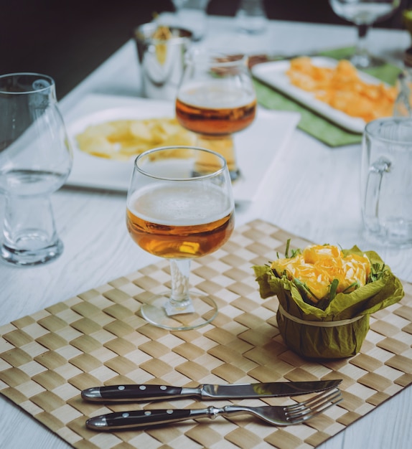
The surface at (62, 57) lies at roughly 149 centimetres from the camera.
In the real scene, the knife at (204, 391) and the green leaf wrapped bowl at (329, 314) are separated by 12 centimetres, point to point.
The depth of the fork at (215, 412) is 84 centimetres.
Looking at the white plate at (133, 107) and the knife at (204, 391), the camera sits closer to the knife.
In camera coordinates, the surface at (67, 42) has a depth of 151 centimetres.
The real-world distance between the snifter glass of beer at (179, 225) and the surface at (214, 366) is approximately 12 centimetres.
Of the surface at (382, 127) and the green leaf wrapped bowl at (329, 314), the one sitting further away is the surface at (382, 127).
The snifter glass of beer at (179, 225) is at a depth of 90 centimetres.
